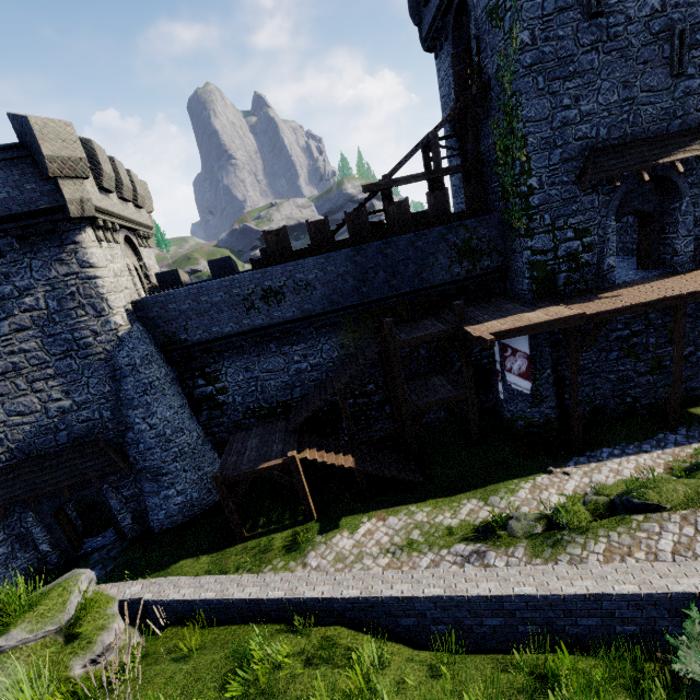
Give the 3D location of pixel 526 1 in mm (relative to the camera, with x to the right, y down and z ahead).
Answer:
(6293, -12410, 12469)

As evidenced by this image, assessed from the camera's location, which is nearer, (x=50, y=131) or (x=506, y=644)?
(x=506, y=644)

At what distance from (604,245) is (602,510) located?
1086cm

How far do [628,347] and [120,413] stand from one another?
899 inches

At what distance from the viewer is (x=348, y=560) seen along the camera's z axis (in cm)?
1227

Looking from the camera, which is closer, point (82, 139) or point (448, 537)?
point (448, 537)

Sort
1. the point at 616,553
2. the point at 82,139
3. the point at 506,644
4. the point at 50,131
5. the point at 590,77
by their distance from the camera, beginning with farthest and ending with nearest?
the point at 82,139
the point at 590,77
the point at 50,131
the point at 616,553
the point at 506,644

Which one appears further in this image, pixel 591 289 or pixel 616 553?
pixel 591 289

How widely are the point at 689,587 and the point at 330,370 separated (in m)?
14.7

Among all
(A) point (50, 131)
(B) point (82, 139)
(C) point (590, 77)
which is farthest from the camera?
(B) point (82, 139)

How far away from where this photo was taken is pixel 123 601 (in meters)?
7.46

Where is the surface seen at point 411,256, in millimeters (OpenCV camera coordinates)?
(2946, -4459, 16688)

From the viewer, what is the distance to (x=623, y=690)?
4.82 metres

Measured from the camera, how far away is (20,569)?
15.3 metres

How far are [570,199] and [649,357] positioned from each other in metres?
7.97

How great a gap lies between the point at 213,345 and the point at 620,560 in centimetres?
1661

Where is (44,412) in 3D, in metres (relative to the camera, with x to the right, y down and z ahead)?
(-12.75, 2.62, 14.59)

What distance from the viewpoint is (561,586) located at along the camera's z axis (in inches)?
227

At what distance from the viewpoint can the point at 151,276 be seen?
20.1 metres

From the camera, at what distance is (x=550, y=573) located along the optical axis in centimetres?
599

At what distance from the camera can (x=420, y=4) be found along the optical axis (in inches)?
788

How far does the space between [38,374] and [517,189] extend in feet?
69.8

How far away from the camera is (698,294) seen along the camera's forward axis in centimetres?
1290
